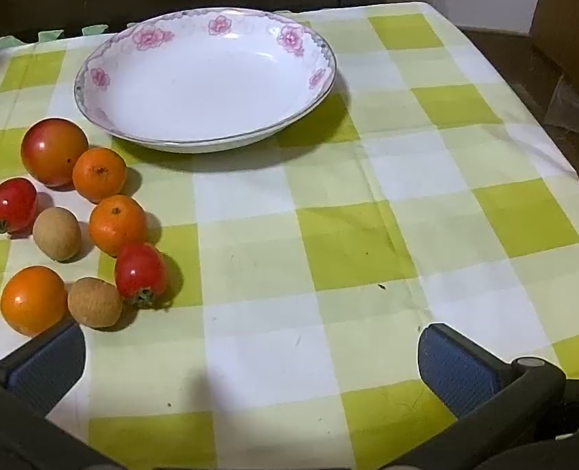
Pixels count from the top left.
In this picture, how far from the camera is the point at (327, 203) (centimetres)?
30.0 cm, roughly.
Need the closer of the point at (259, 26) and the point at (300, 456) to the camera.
The point at (300, 456) is closer.
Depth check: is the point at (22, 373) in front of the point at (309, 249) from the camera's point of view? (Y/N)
Y
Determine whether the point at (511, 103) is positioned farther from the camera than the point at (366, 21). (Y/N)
N
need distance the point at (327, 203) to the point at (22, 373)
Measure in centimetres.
About 22.7 cm, straight-line.
